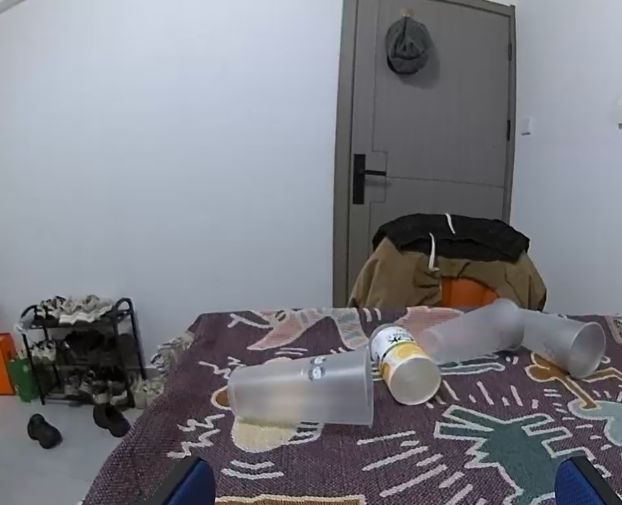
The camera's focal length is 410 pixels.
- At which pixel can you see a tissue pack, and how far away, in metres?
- This photo doesn't show any tissue pack.
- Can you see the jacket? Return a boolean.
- True
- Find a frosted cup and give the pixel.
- (304, 392)
